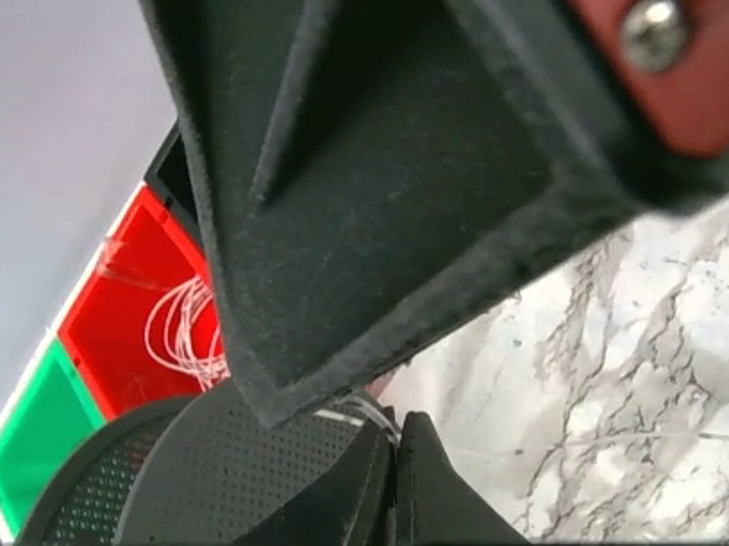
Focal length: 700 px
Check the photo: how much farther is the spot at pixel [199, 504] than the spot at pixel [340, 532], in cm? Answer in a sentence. The camera's distance to the spot at pixel [199, 504] is greater than its distance to the spot at pixel [340, 532] by 16.2 centimeters.
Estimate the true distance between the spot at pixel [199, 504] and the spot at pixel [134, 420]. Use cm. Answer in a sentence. The straight-line distance between the spot at pixel [199, 504] and the spot at pixel [134, 420] is 7.6 centimeters.
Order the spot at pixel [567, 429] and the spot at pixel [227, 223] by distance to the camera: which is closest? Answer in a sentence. Of the two, the spot at pixel [567, 429] and the spot at pixel [227, 223], the one nearest the camera is the spot at pixel [227, 223].
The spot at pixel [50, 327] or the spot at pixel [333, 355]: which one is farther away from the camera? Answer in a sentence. Of the spot at pixel [50, 327] and the spot at pixel [333, 355], the one with the larger depth is the spot at pixel [50, 327].
